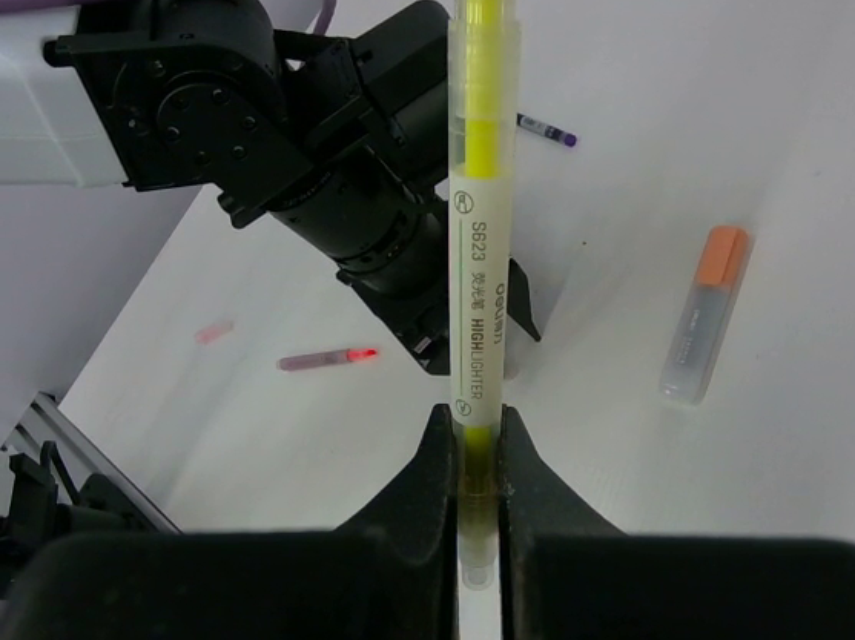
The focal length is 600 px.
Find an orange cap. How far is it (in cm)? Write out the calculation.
Location: (725, 252)
Edges: (703, 251), (742, 264)
Apparent size = sqrt((742 - 703)**2 + (264 - 251)**2) = 41 px
Actual size ~ 2.5 cm
Distance from the camera = focal length * actual size / apparent size = 600 * 2.5 / 41 = 36.6 cm
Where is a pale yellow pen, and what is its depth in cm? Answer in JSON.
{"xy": [485, 28], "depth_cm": 7.7}
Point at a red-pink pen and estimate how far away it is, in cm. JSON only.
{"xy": [301, 362], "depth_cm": 52.5}
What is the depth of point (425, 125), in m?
0.259
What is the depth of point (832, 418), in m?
0.320
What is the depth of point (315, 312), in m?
0.548
